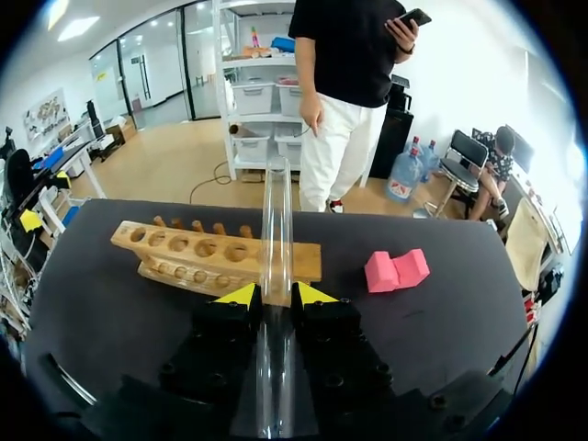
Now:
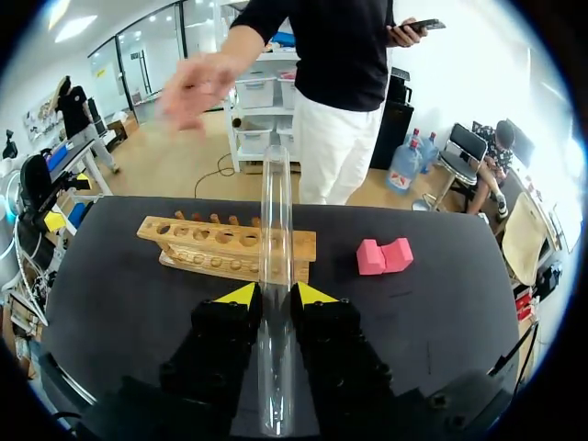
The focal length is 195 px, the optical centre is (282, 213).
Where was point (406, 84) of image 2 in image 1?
[406, 91]
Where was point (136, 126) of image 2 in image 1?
[134, 131]
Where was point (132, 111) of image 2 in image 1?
[131, 116]
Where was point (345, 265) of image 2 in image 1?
[353, 282]
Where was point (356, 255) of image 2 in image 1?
[364, 271]
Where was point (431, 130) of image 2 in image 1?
[430, 137]
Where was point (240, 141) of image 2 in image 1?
[237, 149]
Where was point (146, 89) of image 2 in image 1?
[145, 95]
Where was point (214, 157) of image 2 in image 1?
[211, 165]
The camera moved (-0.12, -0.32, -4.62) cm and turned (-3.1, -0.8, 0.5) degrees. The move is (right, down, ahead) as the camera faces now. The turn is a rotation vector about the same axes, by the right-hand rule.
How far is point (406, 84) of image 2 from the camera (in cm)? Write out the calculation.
Match in image 1: (406, 91)
Lens distortion: too large to triangulate
Depth by eye ≈ 125.5 cm
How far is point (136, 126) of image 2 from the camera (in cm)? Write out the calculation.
Match in image 1: (134, 131)
Lens distortion: too large to triangulate
Depth by eye ≈ 273.6 cm
